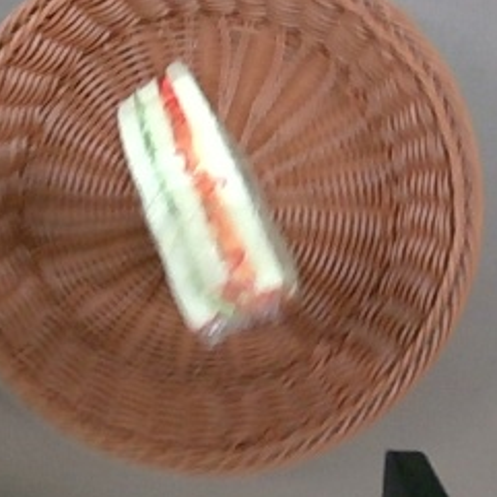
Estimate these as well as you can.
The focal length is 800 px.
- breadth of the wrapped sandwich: 5 cm.
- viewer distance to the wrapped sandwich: 36 cm.
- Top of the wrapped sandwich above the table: 13 cm.
